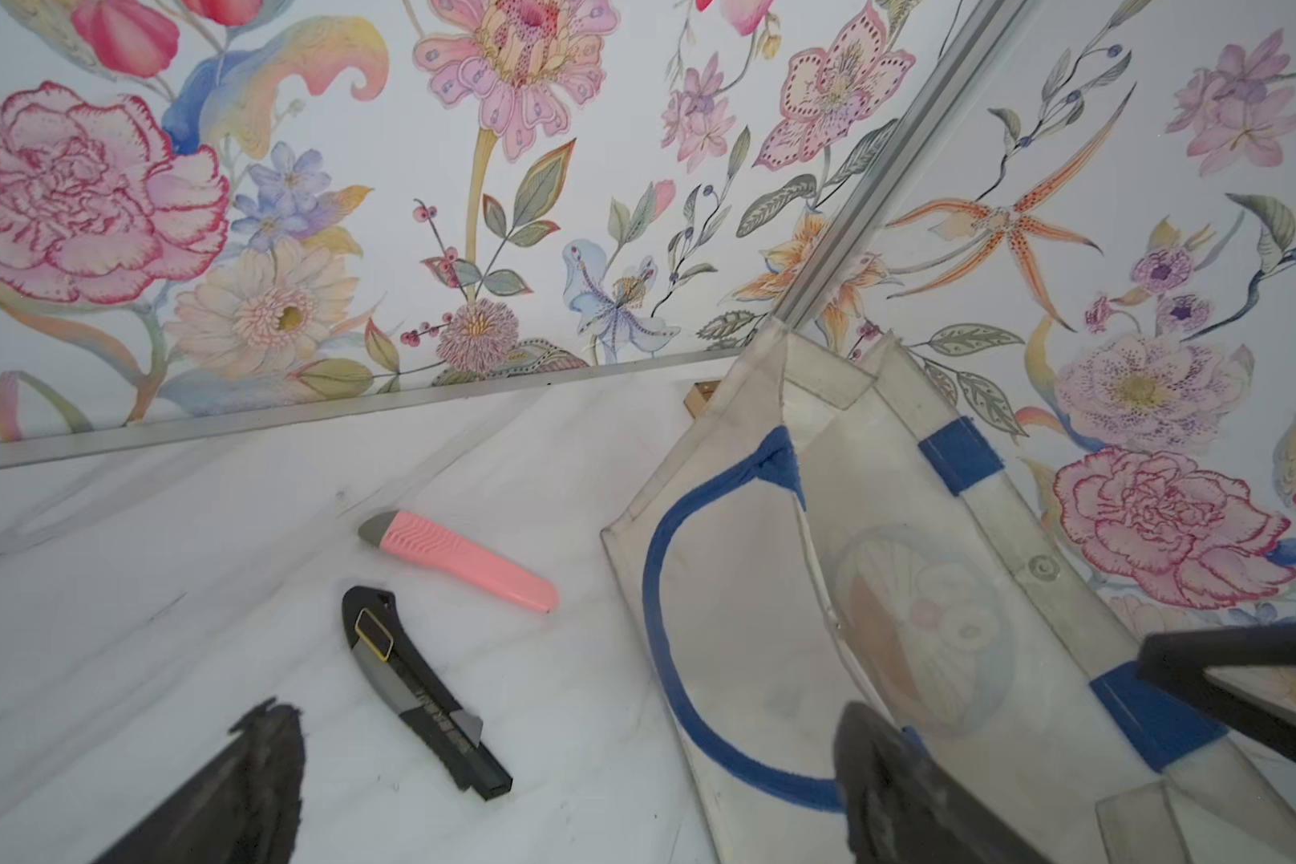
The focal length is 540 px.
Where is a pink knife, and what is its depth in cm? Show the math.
Location: (467, 556)
Opposite edges: (366, 520), (558, 596)
Apparent size = sqrt((558 - 366)**2 + (596 - 520)**2) = 206 px
Real size ~ 15.8 cm
Distance from the camera = focal length * real size / apparent size = 540 * 15.8 / 206 = 41.4 cm
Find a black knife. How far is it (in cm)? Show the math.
Location: (417, 695)
Opposite edges: (347, 589), (491, 799)
Apparent size = sqrt((491 - 347)**2 + (799 - 589)**2) = 255 px
Real size ~ 15.3 cm
Distance from the camera = focal length * real size / apparent size = 540 * 15.3 / 255 = 32.4 cm
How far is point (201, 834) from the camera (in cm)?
7.0
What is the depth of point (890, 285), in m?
0.678
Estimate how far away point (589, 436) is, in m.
0.559
